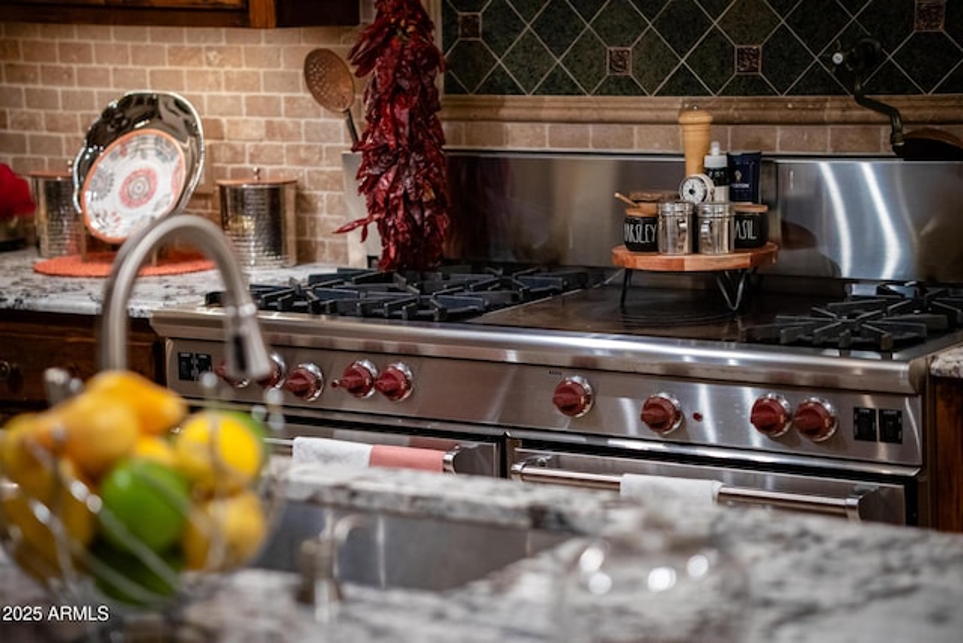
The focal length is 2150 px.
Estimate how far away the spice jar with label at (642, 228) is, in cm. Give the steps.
Edge pixels: (640, 204), (640, 252)
Real size ≈ 10.8 cm
Size in the image = 252 − 204 = 48 px
Distance = focal length × real size / size in the image = 2150 × 10.8 / 48 = 483.8 cm
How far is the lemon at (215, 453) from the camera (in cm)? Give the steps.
Edge pixels: (174, 453), (267, 453)
Real size ≈ 8.4 cm
Size in the image = 267 − 174 = 93 px
Distance = focal length × real size / size in the image = 2150 × 8.4 / 93 = 194.2 cm
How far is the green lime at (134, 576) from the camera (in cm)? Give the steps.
Edge pixels: (89, 551), (179, 570)
Real size ≈ 8.2 cm
Size in the image = √((179 − 89)² + (570 − 551)²) = 92 px
Distance = focal length × real size / size in the image = 2150 × 8.2 / 92 = 191.6 cm
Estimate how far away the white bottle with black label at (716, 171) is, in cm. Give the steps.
Edge pixels: (715, 141), (717, 200)
Real size ≈ 13.5 cm
Size in the image = √((717 − 715)² + (200 − 141)²) = 59 px
Distance = focal length × real size / size in the image = 2150 × 13.5 / 59 = 491.9 cm
